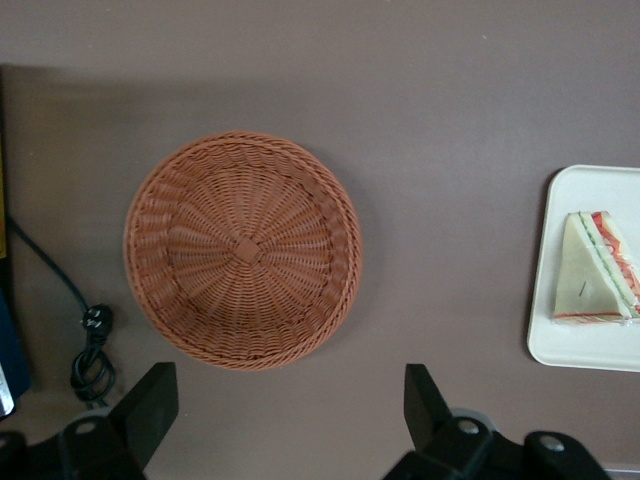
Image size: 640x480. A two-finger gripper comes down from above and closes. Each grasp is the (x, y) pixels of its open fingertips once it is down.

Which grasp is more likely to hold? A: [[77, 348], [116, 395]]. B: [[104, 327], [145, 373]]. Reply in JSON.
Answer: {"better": "A", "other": "finger_hits_object"}

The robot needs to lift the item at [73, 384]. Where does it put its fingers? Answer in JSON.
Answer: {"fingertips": [[69, 347], [118, 368]]}

